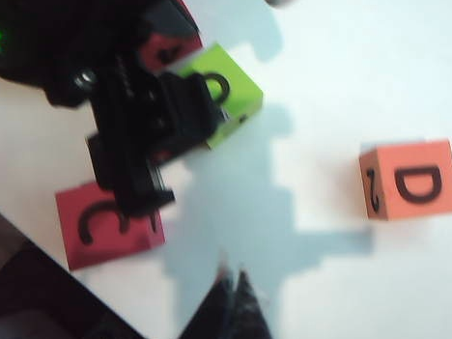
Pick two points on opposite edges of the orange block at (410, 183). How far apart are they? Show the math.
Real size ≈ 4.7 cm
Opposite edges: (406, 144), (414, 216)
Size in pixels = √((414 − 406)² + (216 − 144)²) = 72 px
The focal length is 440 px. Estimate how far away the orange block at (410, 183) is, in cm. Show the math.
Depth = focal length × real size ÷ size in pixels = 440 × 4.7 ÷ 72 = 28.7 cm
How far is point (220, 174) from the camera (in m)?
0.337
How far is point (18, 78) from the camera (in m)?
0.160
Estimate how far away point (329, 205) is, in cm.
33.7
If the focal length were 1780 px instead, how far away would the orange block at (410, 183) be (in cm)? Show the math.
Depth = focal length × real size ÷ size in pixels = 1780 × 4.7 ÷ 72 = 116.2 cm
